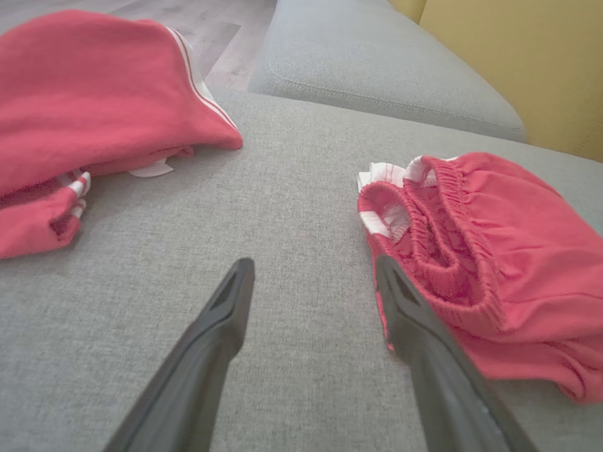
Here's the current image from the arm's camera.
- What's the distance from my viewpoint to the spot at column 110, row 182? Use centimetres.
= 20.5
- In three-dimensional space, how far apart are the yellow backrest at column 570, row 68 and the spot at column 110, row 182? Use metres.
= 0.786
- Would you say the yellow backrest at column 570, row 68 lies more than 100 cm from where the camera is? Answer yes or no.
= No
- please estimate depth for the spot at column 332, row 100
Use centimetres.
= 53.8
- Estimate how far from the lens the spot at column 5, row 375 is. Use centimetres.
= 12.3
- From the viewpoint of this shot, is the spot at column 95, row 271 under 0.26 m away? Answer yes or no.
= Yes
